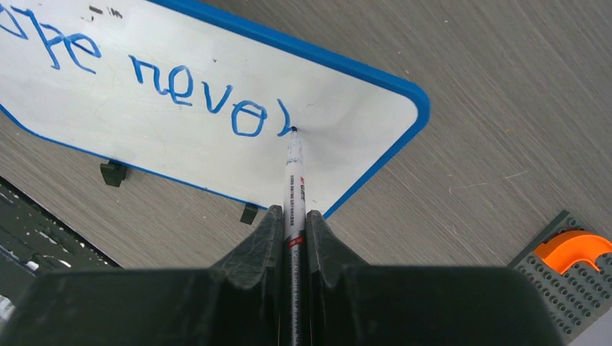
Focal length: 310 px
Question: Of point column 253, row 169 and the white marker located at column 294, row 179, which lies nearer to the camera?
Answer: Going with the white marker located at column 294, row 179.

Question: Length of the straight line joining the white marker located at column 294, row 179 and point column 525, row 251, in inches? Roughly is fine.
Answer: I get 15 inches.

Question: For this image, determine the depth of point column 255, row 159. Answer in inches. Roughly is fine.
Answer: The camera is 9 inches from point column 255, row 159.

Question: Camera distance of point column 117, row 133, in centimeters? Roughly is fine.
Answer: Close to 25 centimeters.

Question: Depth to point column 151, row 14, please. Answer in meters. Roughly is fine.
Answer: Roughly 0.14 meters.

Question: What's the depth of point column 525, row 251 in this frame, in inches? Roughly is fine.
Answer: Around 15 inches.

